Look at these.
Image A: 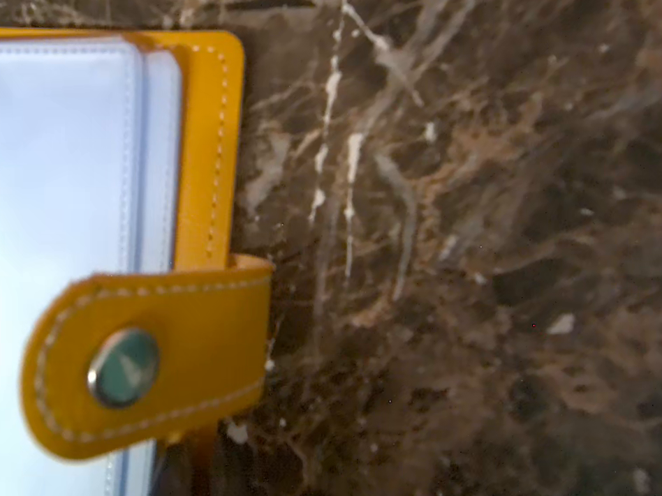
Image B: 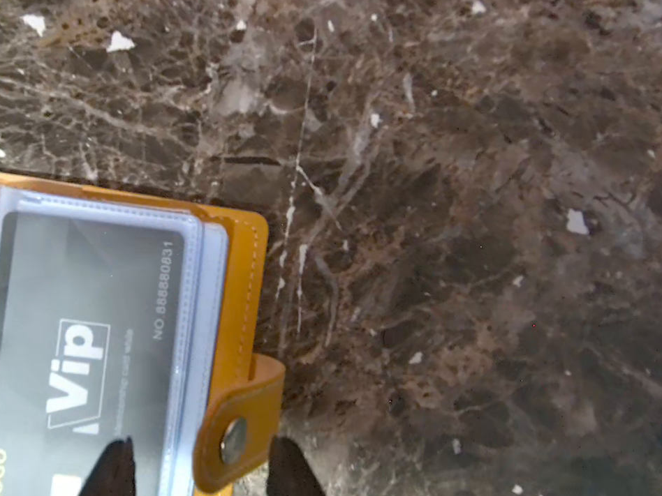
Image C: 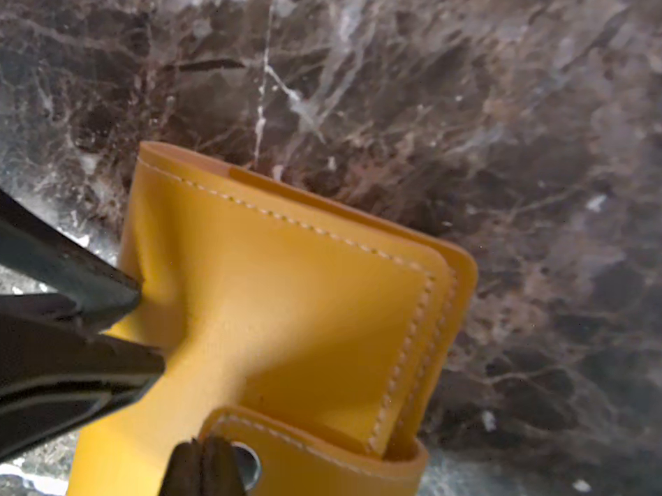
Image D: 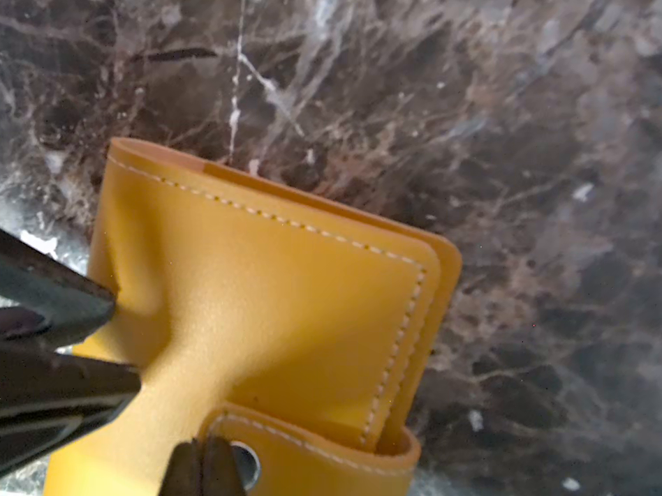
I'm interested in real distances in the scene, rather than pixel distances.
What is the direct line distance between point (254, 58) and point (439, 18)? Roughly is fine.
4 cm.
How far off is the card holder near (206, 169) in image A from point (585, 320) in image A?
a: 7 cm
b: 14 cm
a: 7 cm
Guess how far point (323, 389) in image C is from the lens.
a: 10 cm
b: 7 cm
a: 10 cm
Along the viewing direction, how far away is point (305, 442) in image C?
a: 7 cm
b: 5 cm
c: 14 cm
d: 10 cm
d: 10 cm
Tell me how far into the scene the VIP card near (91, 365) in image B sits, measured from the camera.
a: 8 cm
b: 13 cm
b: 13 cm
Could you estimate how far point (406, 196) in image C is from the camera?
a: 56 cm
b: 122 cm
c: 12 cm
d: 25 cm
c: 12 cm
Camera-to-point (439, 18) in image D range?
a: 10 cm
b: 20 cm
a: 10 cm
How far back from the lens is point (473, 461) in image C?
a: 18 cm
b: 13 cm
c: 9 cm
b: 13 cm
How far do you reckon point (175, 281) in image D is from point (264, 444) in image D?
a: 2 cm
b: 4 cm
b: 4 cm
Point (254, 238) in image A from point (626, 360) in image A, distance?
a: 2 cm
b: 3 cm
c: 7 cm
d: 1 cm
c: 7 cm
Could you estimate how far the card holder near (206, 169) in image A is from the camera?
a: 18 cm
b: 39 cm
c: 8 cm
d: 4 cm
c: 8 cm
